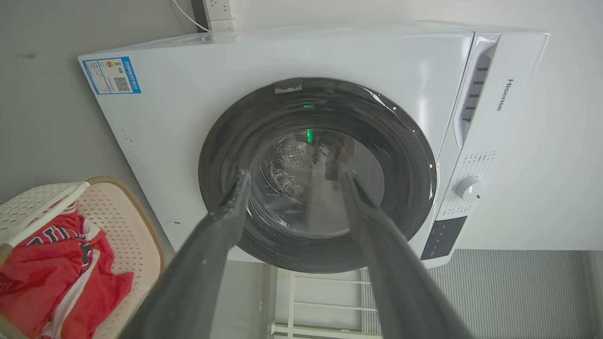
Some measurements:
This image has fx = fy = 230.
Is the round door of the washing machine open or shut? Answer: Shut
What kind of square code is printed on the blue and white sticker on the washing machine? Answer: QR
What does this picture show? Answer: A sideways view of a white front-loading washing machine, with a basket holding red clothing nearby and dark gripper fingers in the foreground.
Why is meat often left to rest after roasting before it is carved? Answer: Resting helps the meat keep more of its juices when it is cut.
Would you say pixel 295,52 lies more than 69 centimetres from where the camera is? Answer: No.
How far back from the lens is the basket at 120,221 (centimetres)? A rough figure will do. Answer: Depth: 47 centimetres.
